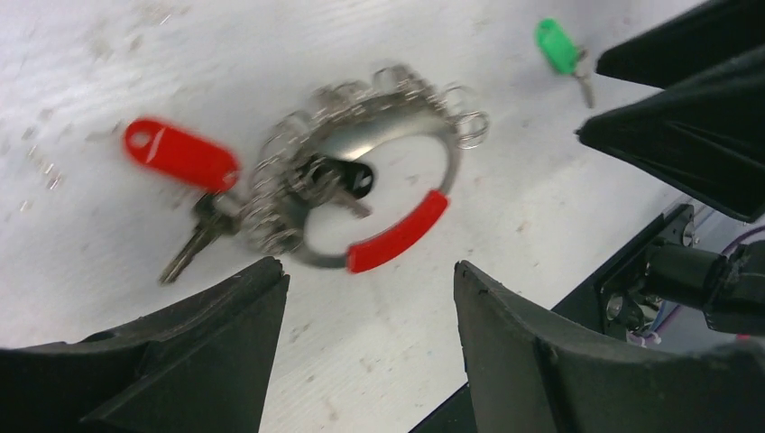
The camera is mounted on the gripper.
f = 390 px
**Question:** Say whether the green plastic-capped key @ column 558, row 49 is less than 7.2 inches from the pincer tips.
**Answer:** no

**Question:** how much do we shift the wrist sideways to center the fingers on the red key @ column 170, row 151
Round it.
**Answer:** left by 3 inches

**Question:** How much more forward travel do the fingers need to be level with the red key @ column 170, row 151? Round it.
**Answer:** approximately 2 inches

